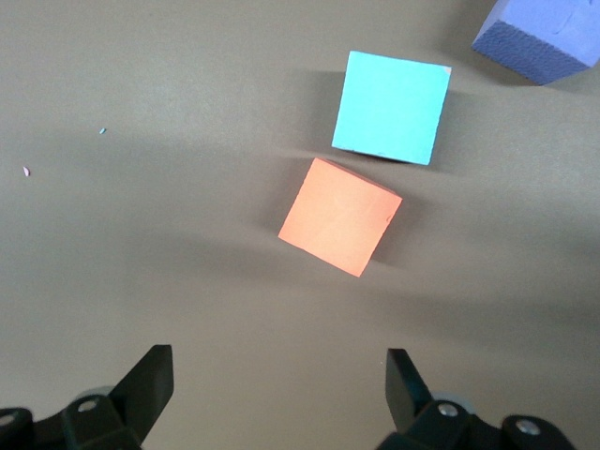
Suppose a straight sweep across the picture passes the orange block near column 340, row 215 and then the purple block near column 547, row 39. Does it end on the left or right side?
Answer:
right
If the purple block near column 547, row 39 were shoved to the right across the picture, would it head toward the middle or the edge?
Answer:
the edge
If a horizontal line sweeps down the photo from its top edge, which would it touch first, the orange block near column 340, row 215 or the purple block near column 547, row 39?
Answer:
the purple block
In pixel coordinates where y counts downward from the top row, which of the orange block near column 340, row 215 or the purple block near column 547, row 39 has the smaller y value?
Answer:
the purple block
